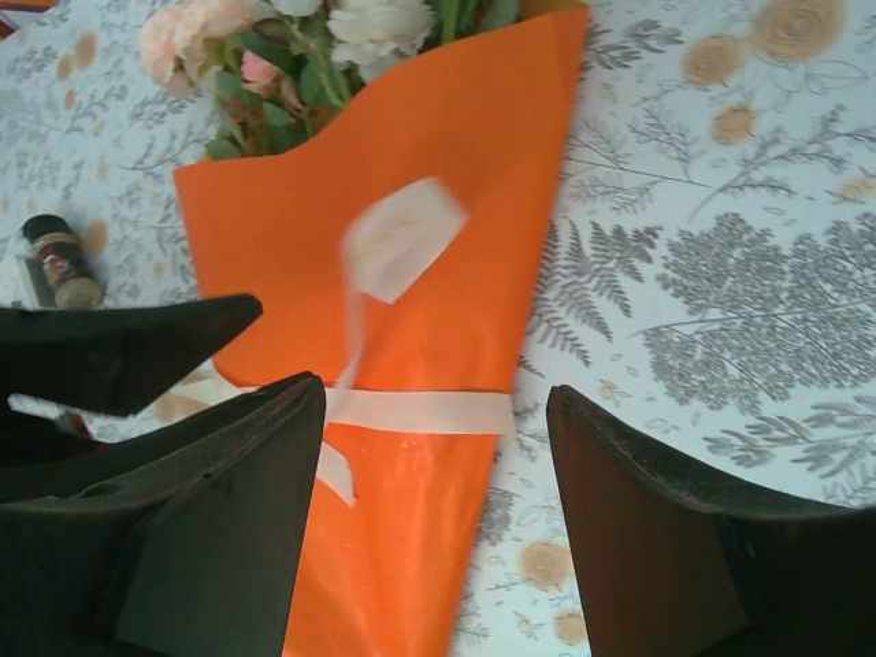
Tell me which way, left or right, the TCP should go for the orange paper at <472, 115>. right
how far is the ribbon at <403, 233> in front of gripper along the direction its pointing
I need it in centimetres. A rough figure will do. 16
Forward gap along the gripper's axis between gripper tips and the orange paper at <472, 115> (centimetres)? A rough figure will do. 21
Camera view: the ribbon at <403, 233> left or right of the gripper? left
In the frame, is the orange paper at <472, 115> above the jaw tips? yes
